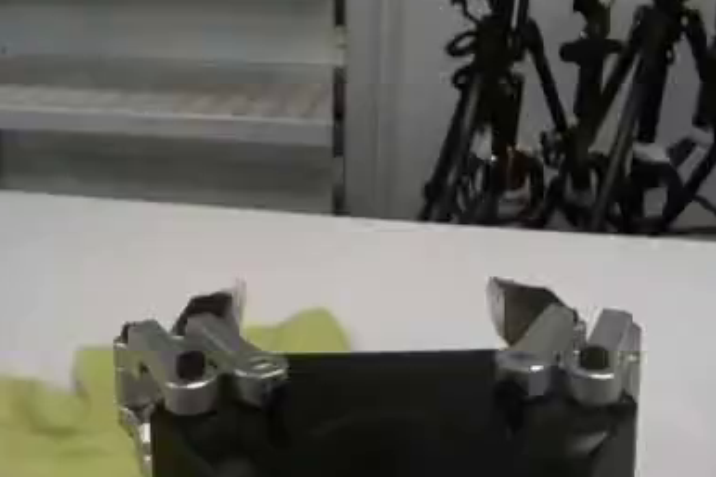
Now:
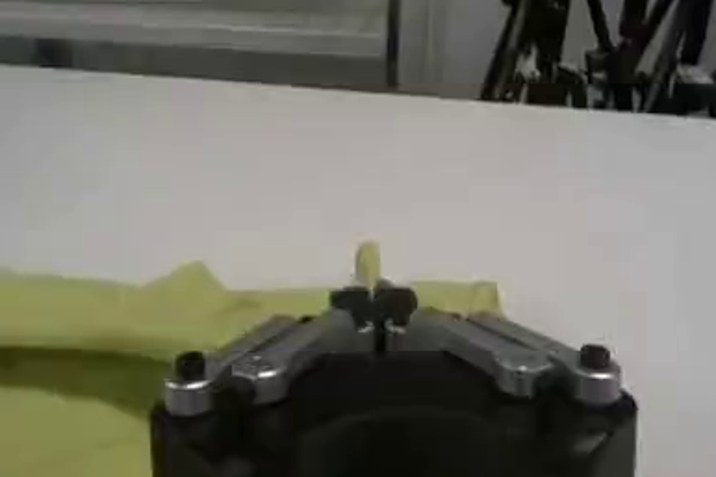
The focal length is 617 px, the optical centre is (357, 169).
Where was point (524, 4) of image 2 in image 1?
[475, 88]
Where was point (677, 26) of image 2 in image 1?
[632, 106]
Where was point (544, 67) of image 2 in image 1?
[499, 151]
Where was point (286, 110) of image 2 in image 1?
[208, 237]
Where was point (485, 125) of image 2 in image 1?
[432, 248]
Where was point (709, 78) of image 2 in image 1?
[665, 155]
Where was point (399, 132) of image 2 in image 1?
[338, 267]
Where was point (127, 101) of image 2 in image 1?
[20, 229]
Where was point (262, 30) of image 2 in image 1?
[200, 117]
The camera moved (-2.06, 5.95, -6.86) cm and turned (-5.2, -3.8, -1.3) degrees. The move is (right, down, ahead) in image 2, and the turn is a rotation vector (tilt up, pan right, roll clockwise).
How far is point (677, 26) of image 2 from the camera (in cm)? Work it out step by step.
Match in image 1: (632, 106)
Lens distortion: small
Without the rotation = (632, 106) rotated by (5.2, 3.8, 1.3) degrees = (689, 53)
Disparity in y = 53 - 26 = 27 px
Pixels from centre = 53 - 169 = -116 px
Depth = (focal length * move down - pixels from centre * move ahead) / disparity = (617 * 5.95 - (-116) * (-6.86)) / 27 = (3671.15 - 795.76) / 27 = 2875.39 / 27 = 106.5 cm
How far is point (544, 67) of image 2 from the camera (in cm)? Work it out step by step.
Match in image 1: (499, 151)
Lens distortion: small
Without the rotation = (499, 151) rotated by (5.2, 3.8, 1.3) degrees = (545, 98)
Disparity in y = 98 - 67 = 31 px
Pixels from centre = 98 - 169 = -71 px
Depth = (focal length * move down - pixels from centre * move ahead) / disparity = (617 * 5.95 - (-71) * (-6.86)) / 31 = (3671.15 - 487.06) / 31 = 3184.09 / 31 = 102.7 cm
